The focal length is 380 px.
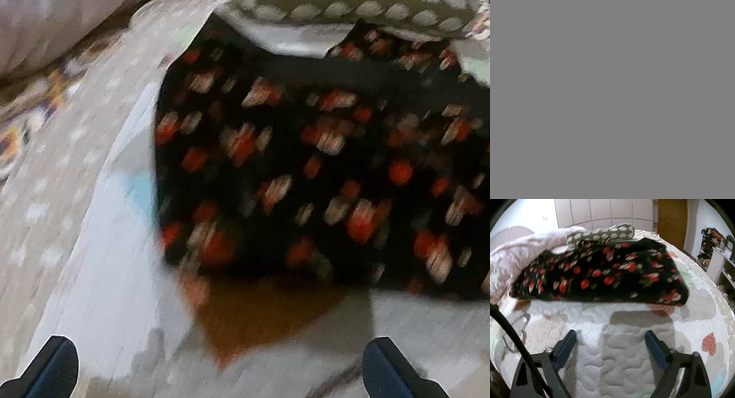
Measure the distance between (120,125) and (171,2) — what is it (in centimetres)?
37.4

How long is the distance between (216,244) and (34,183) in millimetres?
182

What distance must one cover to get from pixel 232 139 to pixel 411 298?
0.487 feet

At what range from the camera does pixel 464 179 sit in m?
0.208

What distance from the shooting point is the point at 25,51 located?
0.386 metres

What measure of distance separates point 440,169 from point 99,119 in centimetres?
28.9

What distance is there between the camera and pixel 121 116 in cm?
33.4

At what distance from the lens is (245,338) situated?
0.636 feet

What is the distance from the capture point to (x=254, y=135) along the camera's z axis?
0.761 feet

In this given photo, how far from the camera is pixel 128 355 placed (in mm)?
182

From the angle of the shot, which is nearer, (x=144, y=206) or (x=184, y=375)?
(x=184, y=375)

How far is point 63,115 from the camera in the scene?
340 mm

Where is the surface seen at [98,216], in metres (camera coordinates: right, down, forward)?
(-0.102, 0.011, 0.248)

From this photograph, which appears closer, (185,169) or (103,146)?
(185,169)

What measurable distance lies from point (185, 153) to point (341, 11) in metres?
0.424

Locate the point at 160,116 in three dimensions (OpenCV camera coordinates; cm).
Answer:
(-5.4, -5.4, 23.5)

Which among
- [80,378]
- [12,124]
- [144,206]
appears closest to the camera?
[80,378]

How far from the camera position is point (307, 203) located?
20.0 cm

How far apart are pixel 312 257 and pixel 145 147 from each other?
0.178 m

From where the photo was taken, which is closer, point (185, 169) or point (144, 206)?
point (185, 169)

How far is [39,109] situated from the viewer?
36.7 centimetres

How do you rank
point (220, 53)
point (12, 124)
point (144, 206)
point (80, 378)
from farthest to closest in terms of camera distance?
point (12, 124), point (220, 53), point (144, 206), point (80, 378)

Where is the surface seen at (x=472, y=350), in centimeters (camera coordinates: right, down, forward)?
(14.0, 8.7, 18.5)
